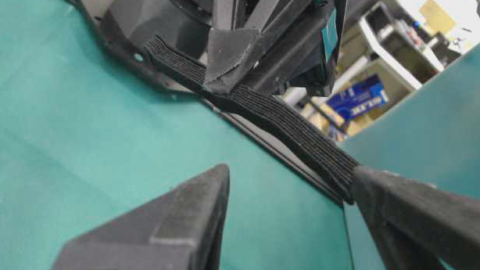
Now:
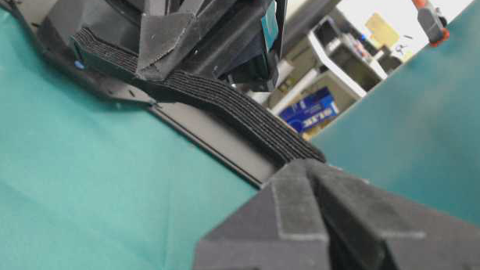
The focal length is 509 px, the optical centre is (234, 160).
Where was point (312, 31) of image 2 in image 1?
[363, 17]
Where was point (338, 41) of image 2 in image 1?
[391, 27]
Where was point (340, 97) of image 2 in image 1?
[390, 85]
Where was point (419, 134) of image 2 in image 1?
[474, 131]
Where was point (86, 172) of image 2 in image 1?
[144, 162]
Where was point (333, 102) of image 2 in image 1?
[383, 90]
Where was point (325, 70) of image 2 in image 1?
[376, 57]
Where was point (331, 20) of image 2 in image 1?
[384, 6]
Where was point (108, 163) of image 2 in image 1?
[164, 154]
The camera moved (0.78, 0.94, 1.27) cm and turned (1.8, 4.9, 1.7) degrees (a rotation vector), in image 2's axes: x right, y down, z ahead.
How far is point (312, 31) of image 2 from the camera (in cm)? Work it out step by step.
In image 1: (363, 17)
Lens distortion: small
With the camera's turn undone = (363, 17) rotated by (-1.8, -4.9, -1.7) degrees = (313, 33)
Shift in y = 33 − 31 = 2 px, too small to triangulate
Depth ≈ 274.9 cm
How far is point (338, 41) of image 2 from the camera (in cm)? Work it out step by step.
In image 1: (391, 27)
Lens distortion: small
With the camera's turn undone = (391, 27) rotated by (-1.8, -4.9, -1.7) degrees = (340, 43)
Shift in x = 340 − 338 = 2 px, too small to triangulate
Depth ≈ 249.0 cm
